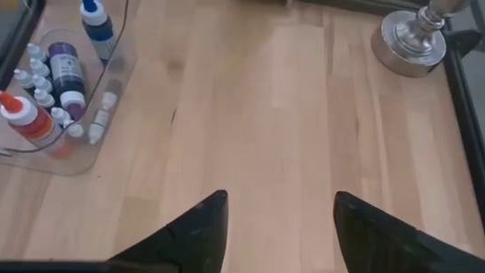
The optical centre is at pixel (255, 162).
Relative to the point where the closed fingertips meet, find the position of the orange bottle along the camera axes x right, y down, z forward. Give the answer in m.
(-0.246, -0.059, 0.195)

